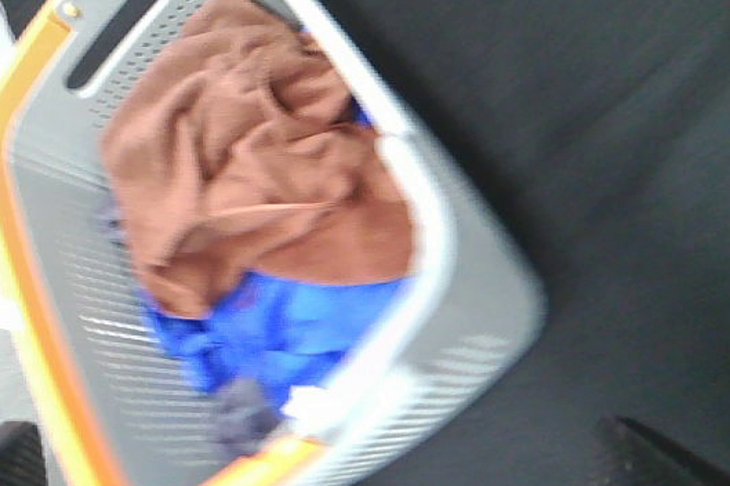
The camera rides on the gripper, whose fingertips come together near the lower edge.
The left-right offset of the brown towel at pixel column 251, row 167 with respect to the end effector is 0.042 meters left.
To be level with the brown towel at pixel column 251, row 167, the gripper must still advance 0.400 meters.
